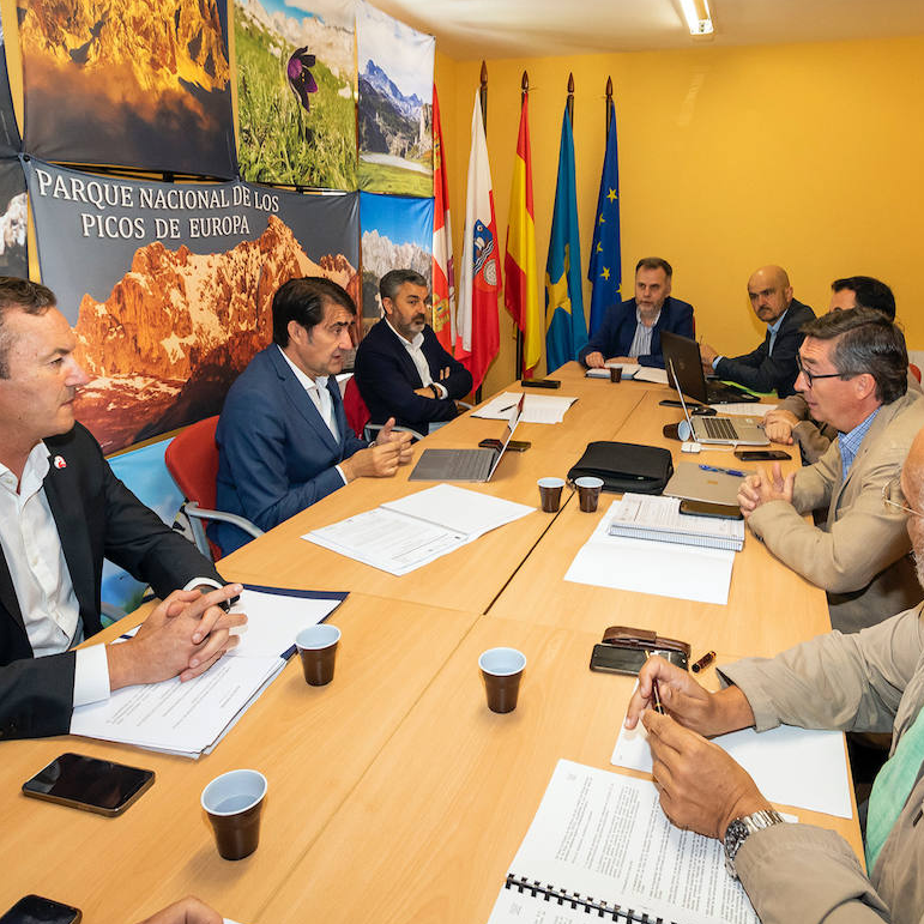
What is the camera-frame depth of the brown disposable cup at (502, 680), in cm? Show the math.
Edge pixels: (502, 647), (502, 713)
Real size across the view ≈ 10.8 cm
Size in the image = 713 − 647 = 66 px
Focal length ≈ 720 px
Depth = focal length × real size ÷ size in the image = 720 × 10.8 ÷ 66 = 117.8 cm
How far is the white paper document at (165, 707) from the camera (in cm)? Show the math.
Edge pixels: (69, 732), (286, 659)
Real size across the view ≈ 37.0 cm
Size in the image = √((286 − 69)² + (732 − 659)²) = 229 px
Depth = focal length × real size ÷ size in the image = 720 × 37.0 ÷ 229 = 116.3 cm
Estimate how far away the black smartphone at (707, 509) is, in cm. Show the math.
Edge pixels: (679, 506), (742, 513)
Real size across the view ≈ 17.9 cm
Size in the image = √((742 − 679)² + (513 − 506)²) = 63 px
Depth = focal length × real size ÷ size in the image = 720 × 17.9 ÷ 63 = 204.6 cm
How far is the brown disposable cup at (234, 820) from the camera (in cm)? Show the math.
Edge pixels: (235, 769), (235, 860)
Real size across the view ≈ 11.2 cm
Size in the image = 860 − 769 = 91 px
Depth = focal length × real size ÷ size in the image = 720 × 11.2 ÷ 91 = 88.6 cm
